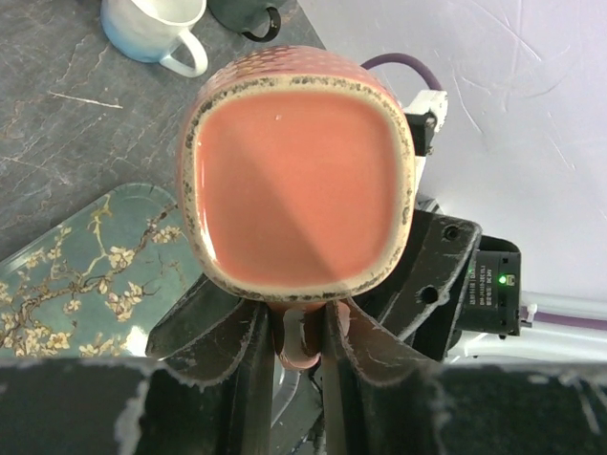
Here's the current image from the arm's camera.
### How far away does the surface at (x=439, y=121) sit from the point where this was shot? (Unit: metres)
0.241 m

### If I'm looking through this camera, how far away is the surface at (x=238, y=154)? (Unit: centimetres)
8.5 cm

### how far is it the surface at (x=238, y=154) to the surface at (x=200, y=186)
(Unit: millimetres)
11 mm

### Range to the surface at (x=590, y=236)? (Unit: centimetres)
62.4 cm

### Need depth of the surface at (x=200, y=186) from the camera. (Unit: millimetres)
87 mm

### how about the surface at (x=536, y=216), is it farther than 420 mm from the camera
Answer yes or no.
yes

